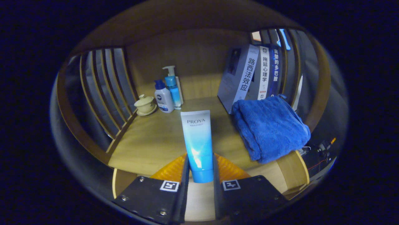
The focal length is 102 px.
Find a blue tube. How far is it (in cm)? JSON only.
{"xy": [197, 140], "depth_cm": 12.2}
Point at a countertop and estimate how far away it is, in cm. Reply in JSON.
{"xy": [149, 140], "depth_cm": 25.0}
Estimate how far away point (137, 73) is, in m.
0.334
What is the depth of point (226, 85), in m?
0.350
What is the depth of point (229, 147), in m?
0.213
